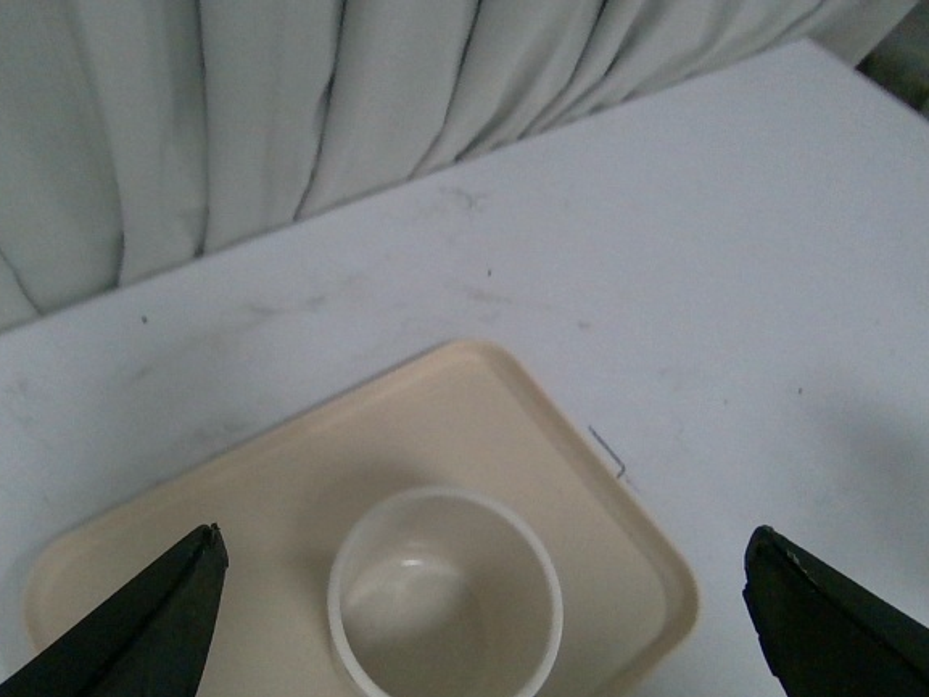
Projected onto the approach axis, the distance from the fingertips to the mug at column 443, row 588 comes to 16.2 centimeters.
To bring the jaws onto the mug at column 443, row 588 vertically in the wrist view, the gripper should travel 18.5 centimeters down.
